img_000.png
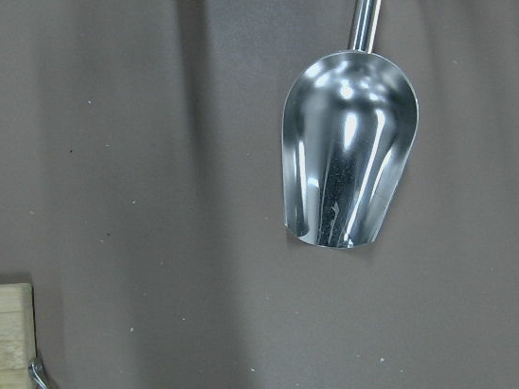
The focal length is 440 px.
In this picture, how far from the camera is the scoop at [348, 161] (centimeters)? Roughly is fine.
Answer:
33 centimetres
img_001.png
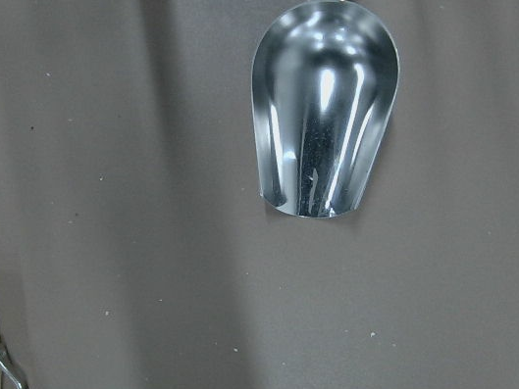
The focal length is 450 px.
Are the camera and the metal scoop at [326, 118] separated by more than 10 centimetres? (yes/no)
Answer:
yes
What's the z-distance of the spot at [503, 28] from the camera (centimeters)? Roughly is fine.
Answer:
33 centimetres
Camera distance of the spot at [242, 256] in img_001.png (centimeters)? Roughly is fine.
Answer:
34 centimetres
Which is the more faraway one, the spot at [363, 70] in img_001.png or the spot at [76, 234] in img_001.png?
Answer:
the spot at [76, 234] in img_001.png
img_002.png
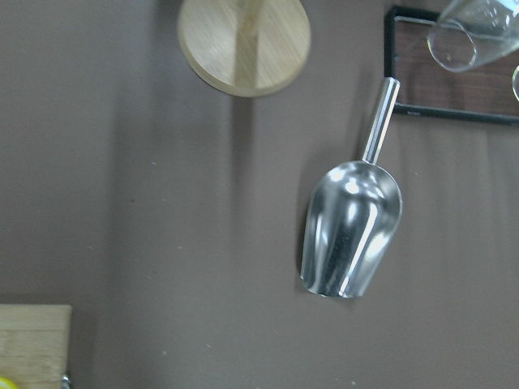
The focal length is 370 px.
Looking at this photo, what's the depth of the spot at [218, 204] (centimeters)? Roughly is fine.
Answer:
40 centimetres
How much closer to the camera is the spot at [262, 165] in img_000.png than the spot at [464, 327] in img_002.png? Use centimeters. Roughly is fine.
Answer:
8 centimetres
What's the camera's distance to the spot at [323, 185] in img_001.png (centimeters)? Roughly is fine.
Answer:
32 centimetres
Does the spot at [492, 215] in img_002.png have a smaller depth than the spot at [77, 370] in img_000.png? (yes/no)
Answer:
no
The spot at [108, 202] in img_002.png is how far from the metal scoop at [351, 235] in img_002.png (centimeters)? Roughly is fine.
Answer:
25 centimetres
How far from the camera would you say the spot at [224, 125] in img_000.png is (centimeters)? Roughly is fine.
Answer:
36 centimetres
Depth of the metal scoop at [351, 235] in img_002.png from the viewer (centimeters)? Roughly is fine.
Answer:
39 centimetres
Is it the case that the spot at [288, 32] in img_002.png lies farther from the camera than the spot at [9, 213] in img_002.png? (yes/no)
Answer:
yes
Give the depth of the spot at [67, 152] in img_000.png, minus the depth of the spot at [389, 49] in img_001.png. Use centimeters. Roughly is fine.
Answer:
7 centimetres
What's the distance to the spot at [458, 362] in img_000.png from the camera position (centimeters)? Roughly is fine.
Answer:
35 centimetres
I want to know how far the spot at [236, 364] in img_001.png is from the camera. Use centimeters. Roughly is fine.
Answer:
34 centimetres
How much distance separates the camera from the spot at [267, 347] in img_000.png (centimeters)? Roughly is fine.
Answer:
35 centimetres
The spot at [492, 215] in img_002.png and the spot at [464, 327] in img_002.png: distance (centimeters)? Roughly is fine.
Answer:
14 centimetres
